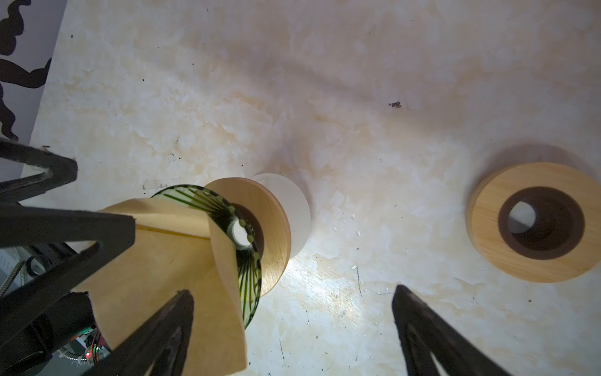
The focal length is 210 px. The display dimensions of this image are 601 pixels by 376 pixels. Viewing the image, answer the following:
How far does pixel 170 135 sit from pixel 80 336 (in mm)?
369

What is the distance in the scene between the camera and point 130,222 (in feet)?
0.351

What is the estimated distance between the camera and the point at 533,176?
0.608ft

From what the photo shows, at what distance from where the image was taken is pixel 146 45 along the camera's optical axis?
0.312m

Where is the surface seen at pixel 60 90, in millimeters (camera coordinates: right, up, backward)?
(-397, 141, -360)

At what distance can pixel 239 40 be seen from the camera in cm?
27.6

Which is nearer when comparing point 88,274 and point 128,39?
point 88,274

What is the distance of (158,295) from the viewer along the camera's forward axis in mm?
122

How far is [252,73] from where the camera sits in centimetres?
27.3

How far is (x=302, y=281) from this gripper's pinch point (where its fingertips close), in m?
0.188

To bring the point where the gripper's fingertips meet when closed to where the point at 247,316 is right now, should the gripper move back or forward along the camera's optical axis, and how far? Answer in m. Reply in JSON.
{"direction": "forward", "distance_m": 0.028}

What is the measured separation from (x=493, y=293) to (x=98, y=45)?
2.013ft

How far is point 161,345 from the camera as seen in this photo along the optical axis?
0.073 metres

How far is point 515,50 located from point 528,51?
0.035 feet

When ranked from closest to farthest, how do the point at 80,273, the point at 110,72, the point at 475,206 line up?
1. the point at 80,273
2. the point at 475,206
3. the point at 110,72

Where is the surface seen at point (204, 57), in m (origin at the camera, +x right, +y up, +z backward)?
(-0.120, 0.156, -0.289)

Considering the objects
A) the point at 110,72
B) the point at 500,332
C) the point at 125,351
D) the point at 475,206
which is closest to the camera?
the point at 125,351

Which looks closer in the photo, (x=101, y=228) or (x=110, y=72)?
(x=101, y=228)

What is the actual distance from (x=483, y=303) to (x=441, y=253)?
0.199 feet

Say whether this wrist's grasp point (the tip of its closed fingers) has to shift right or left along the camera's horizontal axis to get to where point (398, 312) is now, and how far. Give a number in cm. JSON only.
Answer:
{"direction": "right", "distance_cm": 4.7}

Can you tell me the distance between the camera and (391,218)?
0.784ft

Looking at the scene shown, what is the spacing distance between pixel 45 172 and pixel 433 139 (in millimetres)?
333

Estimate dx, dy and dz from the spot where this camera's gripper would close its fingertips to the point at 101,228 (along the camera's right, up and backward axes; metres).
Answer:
(-0.086, 0.029, -0.002)

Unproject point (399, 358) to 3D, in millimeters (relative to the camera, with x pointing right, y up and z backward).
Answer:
(124, -194, -242)

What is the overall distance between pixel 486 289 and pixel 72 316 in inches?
20.88

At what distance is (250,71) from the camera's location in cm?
27.4
